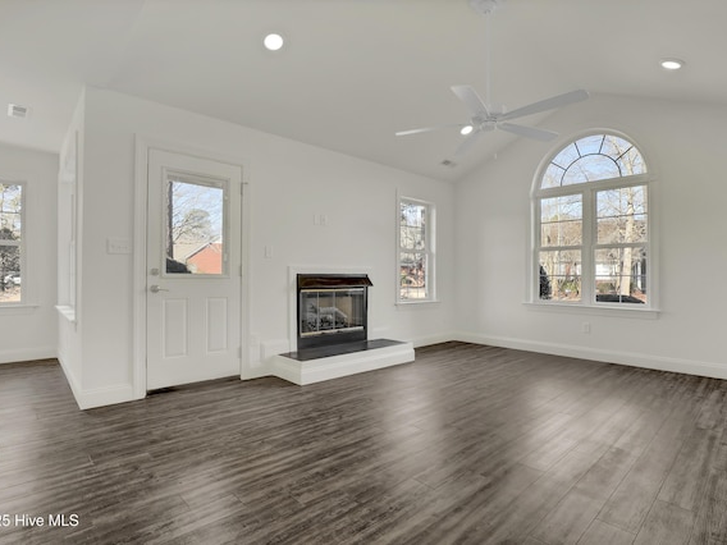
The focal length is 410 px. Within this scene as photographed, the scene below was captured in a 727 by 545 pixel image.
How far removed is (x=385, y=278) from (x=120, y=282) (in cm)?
325

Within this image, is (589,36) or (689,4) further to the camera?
(589,36)

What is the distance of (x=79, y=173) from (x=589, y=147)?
5760 millimetres

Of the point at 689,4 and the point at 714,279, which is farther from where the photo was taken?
the point at 714,279

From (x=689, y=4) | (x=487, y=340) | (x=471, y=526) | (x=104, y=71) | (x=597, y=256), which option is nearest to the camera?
(x=471, y=526)

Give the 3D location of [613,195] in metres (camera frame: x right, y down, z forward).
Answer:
(3.22, -1.00, 5.15)

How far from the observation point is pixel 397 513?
1.86 metres

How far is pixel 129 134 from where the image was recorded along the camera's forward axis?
358cm

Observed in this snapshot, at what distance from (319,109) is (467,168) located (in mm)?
3010

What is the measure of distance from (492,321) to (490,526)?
187 inches

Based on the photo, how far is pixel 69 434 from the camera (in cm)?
282

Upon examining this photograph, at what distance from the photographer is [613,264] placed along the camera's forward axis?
5.16m

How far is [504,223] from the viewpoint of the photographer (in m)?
6.13

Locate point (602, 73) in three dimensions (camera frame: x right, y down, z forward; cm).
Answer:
(254, -211, 426)

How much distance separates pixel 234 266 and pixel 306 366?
126 cm

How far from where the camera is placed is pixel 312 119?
442 centimetres

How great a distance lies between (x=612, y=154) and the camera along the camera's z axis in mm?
5149

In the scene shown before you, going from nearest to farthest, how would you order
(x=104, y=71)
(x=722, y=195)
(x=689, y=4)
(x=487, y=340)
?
(x=689, y=4)
(x=104, y=71)
(x=722, y=195)
(x=487, y=340)

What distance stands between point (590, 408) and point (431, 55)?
11.3 ft

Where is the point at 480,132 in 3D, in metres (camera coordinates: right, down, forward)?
(0.97, -1.16, 3.34)

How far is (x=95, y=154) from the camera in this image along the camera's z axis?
11.2 feet

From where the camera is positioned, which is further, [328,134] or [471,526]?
[328,134]

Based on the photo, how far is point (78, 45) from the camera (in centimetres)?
295
